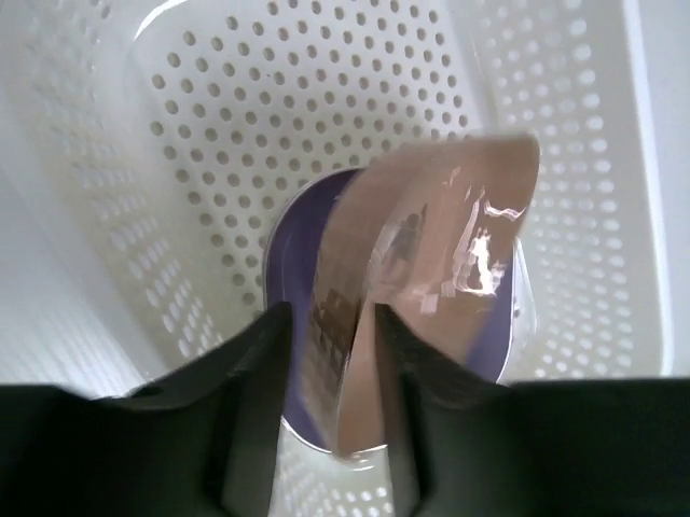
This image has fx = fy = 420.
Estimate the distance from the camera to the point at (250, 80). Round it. approx. 20 cm
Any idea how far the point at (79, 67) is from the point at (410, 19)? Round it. approx. 16 cm
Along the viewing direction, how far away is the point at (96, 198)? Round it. approx. 19 cm
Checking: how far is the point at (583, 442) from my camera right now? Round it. approx. 3 cm
